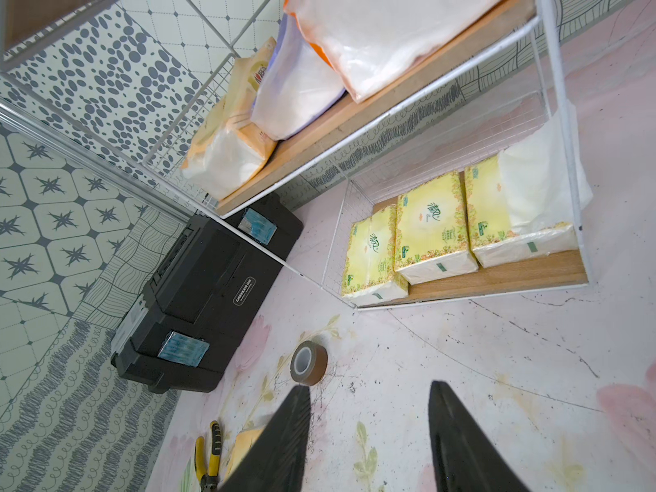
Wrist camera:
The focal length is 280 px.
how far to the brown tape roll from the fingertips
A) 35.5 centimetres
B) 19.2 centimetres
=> A
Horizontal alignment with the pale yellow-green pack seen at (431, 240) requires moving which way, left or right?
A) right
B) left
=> A
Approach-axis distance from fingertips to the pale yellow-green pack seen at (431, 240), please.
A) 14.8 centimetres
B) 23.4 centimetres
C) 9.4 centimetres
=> B
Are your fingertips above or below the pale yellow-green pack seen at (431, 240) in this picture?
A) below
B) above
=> A
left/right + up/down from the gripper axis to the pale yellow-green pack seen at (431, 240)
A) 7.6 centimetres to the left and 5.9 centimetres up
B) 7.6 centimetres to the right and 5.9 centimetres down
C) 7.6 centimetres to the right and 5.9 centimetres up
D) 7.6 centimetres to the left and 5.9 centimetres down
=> B
